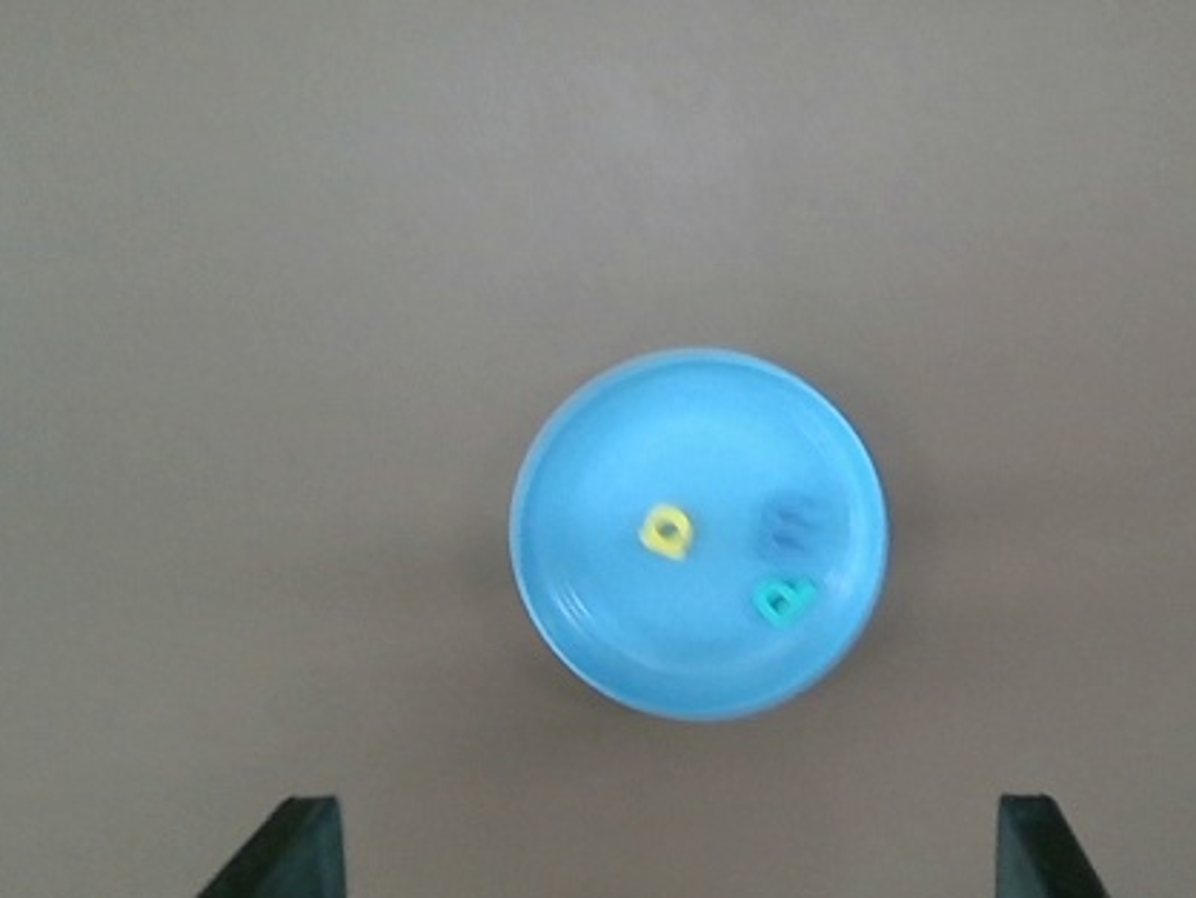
Tell me if the blue plate would slide into a 300 mm opening without touching the sides.
A) No
B) Yes

B

i need the depth for the blue plate
A) 2881 mm
B) 603 mm
C) 1318 mm

B

